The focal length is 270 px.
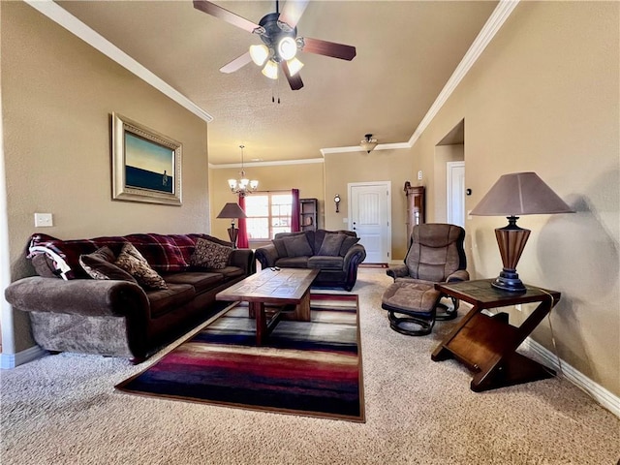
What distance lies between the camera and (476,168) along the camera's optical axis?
116 inches

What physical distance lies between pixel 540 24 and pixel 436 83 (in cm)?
163

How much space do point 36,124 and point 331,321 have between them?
10.1ft

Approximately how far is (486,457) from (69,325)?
2.71 metres

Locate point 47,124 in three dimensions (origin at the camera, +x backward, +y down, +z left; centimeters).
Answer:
(-219, -89, 216)

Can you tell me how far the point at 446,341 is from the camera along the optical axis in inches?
79.0

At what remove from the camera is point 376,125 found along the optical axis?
16.1 ft

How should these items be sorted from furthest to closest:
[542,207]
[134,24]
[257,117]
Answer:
[257,117] > [134,24] > [542,207]

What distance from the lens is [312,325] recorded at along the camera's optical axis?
2646 mm

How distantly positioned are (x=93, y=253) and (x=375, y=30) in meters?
3.13

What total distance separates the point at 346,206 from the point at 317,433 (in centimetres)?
547

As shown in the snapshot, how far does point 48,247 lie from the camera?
2.02 m

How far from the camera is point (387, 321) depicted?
275 cm

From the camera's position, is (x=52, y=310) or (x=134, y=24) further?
(x=134, y=24)

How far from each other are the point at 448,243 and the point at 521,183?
4.92 ft

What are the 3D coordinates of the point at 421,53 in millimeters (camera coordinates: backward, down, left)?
(-2791, -1880, -1177)

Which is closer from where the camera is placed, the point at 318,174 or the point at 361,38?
the point at 361,38

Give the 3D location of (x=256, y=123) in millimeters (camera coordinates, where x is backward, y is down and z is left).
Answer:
(-4734, -1944, 959)

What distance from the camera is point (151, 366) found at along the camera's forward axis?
1.93 m

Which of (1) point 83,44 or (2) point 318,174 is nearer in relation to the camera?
(1) point 83,44

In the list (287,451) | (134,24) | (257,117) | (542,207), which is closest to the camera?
(287,451)

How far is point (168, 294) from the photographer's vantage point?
2289 millimetres

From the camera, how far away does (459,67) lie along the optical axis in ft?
10.00
